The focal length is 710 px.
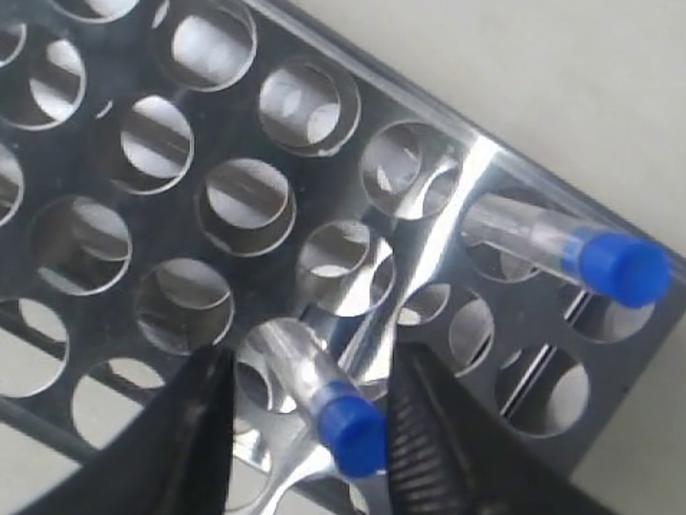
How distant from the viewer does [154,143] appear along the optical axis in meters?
0.215

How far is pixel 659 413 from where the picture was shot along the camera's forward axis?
26.5 centimetres

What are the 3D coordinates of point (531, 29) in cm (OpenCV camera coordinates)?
(6.2, -7.5, 23.3)

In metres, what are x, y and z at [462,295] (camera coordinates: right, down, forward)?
(0.027, 0.009, 0.166)

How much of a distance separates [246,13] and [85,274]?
0.067 m

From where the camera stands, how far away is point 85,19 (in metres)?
0.141

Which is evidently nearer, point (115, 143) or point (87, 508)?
point (87, 508)

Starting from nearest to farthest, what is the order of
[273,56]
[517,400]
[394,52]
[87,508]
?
1. [87,508]
2. [273,56]
3. [517,400]
4. [394,52]

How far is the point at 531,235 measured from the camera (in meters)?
0.145

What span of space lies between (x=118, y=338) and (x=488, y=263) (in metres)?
0.083

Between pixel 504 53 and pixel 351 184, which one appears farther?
pixel 504 53

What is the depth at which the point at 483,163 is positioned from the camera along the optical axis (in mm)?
152

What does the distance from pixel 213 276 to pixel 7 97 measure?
0.058m

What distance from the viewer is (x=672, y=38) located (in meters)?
0.237

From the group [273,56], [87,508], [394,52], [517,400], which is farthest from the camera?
[394,52]

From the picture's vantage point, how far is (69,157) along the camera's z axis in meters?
0.147

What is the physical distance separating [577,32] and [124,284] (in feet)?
0.554

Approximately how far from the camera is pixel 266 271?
0.156 m

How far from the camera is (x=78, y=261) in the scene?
15.9 centimetres

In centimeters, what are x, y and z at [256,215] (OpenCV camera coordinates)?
(-2.8, -1.4, 22.8)

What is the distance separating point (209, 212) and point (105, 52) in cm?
4.0

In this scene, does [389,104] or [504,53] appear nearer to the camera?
[389,104]

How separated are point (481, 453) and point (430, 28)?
0.175 metres
